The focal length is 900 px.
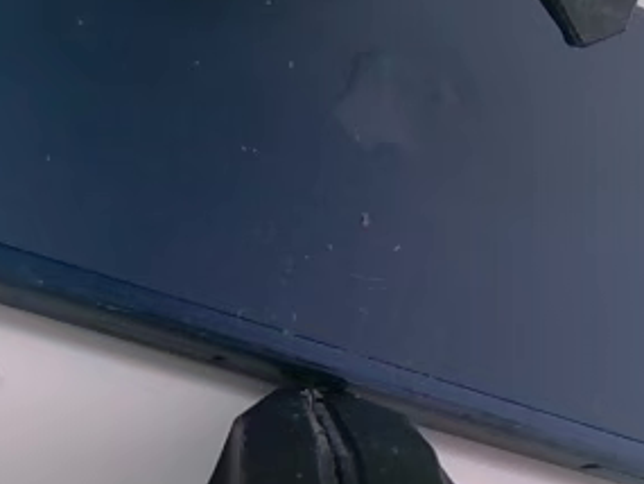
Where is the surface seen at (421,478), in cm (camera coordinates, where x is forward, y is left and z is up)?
(7.2, -0.8, -1.9)

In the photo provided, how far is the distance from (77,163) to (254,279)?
23 millimetres

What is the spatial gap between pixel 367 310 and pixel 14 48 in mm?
49

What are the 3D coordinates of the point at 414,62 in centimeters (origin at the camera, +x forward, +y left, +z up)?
(12.3, -1.2, 2.3)

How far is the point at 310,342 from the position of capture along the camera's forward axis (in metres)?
0.10

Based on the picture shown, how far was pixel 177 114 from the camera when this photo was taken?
0.336ft

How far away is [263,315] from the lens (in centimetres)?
9.8

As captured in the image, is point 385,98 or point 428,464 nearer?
point 428,464

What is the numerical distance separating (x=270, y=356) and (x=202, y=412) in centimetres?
1.1

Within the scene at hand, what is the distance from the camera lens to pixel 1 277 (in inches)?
3.45

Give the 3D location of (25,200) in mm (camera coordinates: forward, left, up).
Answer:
(91, 31, 4)

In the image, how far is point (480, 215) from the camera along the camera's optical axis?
0.384ft

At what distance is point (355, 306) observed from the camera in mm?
104

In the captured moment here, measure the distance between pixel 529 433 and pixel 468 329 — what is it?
0.01 meters

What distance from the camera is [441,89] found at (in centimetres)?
12.4

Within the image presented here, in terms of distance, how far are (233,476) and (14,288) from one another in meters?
0.03

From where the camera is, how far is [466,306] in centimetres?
11.0

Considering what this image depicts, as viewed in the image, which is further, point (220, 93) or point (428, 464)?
point (220, 93)

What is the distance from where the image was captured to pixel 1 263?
8.8cm
